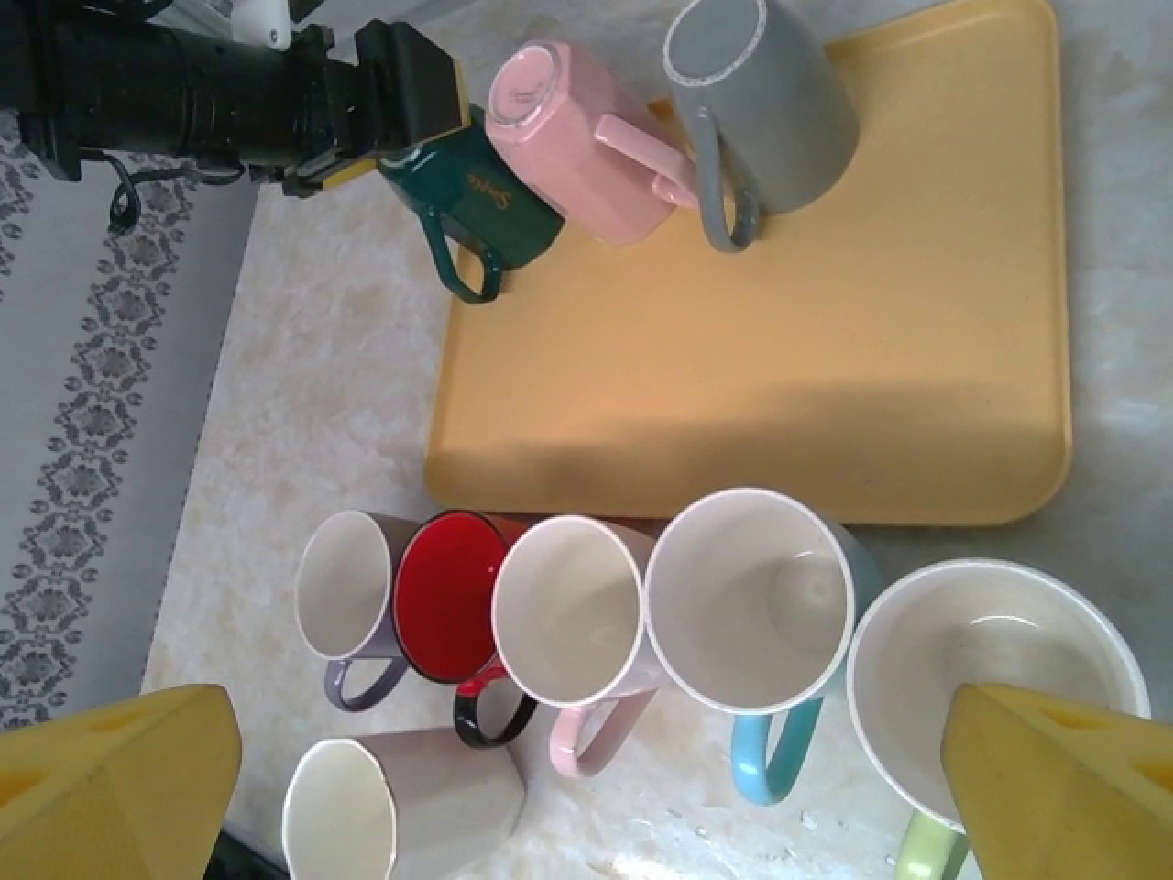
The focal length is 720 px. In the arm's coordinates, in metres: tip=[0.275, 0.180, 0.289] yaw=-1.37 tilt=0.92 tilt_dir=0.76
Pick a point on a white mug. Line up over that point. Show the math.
White mug: pixel (409, 805)
Spot straight below the gripper: (938, 678)
Error right in the picture ≈ -0.223 m
Error up in the picture ≈ -0.057 m
Picture right, in the arm's axes = (cos(yaw), sin(yaw)) = (cos(-1.37), sin(-1.37)) = (0.199, -0.980)
Picture up, in the arm's axes = (-sin(yaw), cos(yaw)) = (0.980, 0.199)
Move = error right × picture right + error up × picture up = -0.223 × (0.199, -0.980) + (-0.057) × (0.980, 0.199) = (-0.100, 0.207) m
Target = tip + move = (0.275, 0.180) + (-0.100, 0.207) = (0.175, 0.387) m
Distance to move = √((-0.100)² + 0.207²) = 0.230 m
Lined up already (within 0.02 m)? 0.230 ≥ 0.02, so no
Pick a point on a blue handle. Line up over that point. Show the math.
Blue handle: pixel (763, 783)
Spot straight below the gripper: (938, 678)
Error right in the picture ≈ -0.053 m
Error up in the picture ≈ -0.036 m
Picture right, in the arm's axes = (cos(yaw), sin(yaw)) = (cos(-1.37), sin(-1.37)) = (0.199, -0.980)
Picture up, in the arm's axes = (-sin(yaw), cos(yaw)) = (0.980, 0.199)
Move = error right × picture right + error up × picture up = -0.053 × (0.199, -0.980) + (-0.036) × (0.980, 0.199) = (-0.046, 0.045) m
Target = tip + move = (0.275, 0.180) + (-0.046, 0.045) = (0.229, 0.225) m
Distance to move = √((-0.046)² + 0.045²) = 0.064 m
Lined up already (within 0.02 m)? 0.064 ≥ 0.02, so no
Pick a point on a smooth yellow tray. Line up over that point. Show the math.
Smooth yellow tray: pixel (866, 365)
Spot straight below the gripper: (938, 678)
Error right in the picture ≈ -0.018 m
Error up in the picture ≈ 0.150 m
Picture right, in the arm's axes = (cos(yaw), sin(yaw)) = (cos(-1.37), sin(-1.37)) = (0.199, -0.980)
Picture up, in the arm's axes = (-sin(yaw), cos(yaw)) = (0.980, 0.199)
Move = error right × picture right + error up × picture up = -0.018 × (0.199, -0.980) + 0.150 × (0.980, 0.199) = (0.143, 0.047) m
Target = tip + move = (0.275, 0.180) + (0.143, 0.047) = (0.418, 0.227) m
Distance to move = √(0.143² + 0.047²) = 0.151 m
Lined up already (within 0.02 m)? 0.151 ≥ 0.02, so no
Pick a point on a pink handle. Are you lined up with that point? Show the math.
Pink handle: pixel (580, 765)
Spot straight below the gripper: (938, 678)
Error right in the picture ≈ -0.139 m
Error up in the picture ≈ -0.036 m
Picture right, in the arm's axes = (cos(yaw), sin(yaw)) = (cos(-1.37), sin(-1.37)) = (0.199, -0.980)
Picture up, in the arm's axes = (-sin(yaw), cos(yaw)) = (0.980, 0.199)
Move = error right × picture right + error up × picture up = -0.139 × (0.199, -0.980) + (-0.036) × (0.980, 0.199) = (-0.063, 0.129) m
Target = tip + move = (0.275, 0.180) + (-0.063, 0.129) = (0.212, 0.309) m
Distance to move = √((-0.063)² + 0.129²) = 0.144 m
Lined up (within 0.02 m)? 0.144 ≥ 0.02, so no
